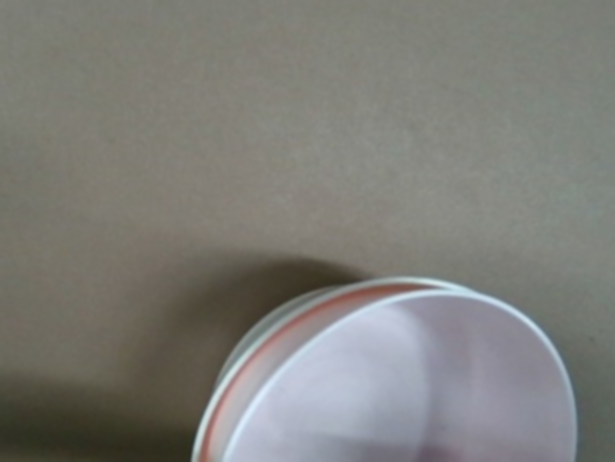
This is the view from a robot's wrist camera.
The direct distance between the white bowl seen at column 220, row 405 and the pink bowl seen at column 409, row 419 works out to 3.3 inches.
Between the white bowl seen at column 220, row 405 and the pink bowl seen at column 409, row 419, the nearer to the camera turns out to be the white bowl.
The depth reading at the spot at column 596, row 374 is 9.7 inches.
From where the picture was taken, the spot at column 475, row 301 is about 7.1 inches away.
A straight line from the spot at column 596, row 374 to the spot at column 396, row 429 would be 3.4 inches long.
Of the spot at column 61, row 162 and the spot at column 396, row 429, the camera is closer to the spot at column 61, row 162.
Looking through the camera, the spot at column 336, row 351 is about 8.1 inches away.
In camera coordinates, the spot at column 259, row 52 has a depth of 7.8 inches.
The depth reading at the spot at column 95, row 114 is 7.3 inches.
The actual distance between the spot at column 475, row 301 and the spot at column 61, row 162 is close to 5.1 inches.
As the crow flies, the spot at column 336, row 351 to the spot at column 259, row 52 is 3.9 inches.
